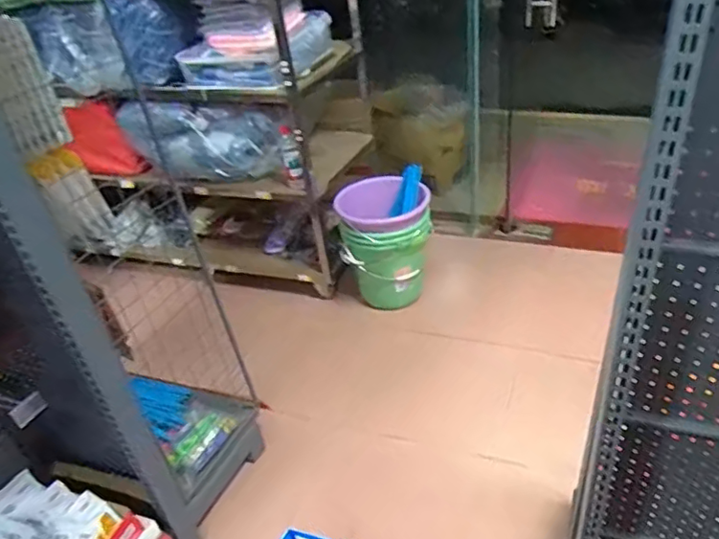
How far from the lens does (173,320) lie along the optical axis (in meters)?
1.309

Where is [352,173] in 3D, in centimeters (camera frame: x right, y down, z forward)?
(-1.7, -37.2, 228.8)

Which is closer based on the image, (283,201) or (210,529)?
(210,529)

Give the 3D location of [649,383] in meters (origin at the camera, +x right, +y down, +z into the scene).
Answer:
(0.417, 0.164, 0.775)

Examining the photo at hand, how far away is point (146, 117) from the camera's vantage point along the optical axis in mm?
2011

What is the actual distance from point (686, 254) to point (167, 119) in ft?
5.938

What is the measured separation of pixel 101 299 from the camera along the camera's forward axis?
1222 millimetres

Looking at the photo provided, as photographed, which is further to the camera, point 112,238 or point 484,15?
point 112,238

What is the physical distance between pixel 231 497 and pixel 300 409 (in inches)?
12.53

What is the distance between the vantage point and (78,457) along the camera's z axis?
1.454 m

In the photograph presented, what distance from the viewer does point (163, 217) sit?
2.552m

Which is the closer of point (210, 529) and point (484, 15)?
point (210, 529)

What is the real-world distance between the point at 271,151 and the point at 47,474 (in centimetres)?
126.4

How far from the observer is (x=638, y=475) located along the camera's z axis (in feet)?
2.856

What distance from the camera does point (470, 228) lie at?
2548 millimetres

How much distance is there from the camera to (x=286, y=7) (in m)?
1.980

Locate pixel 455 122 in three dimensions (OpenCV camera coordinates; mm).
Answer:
(476, -716, 2802)

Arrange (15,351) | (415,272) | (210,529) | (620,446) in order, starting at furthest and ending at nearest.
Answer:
(415,272)
(210,529)
(15,351)
(620,446)

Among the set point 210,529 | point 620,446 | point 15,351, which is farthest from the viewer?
point 210,529

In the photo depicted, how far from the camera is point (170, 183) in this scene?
232.8 centimetres

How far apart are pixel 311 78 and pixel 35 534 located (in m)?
1.545

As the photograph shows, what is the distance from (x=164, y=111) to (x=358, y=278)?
0.853 metres

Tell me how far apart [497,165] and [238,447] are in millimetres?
1577
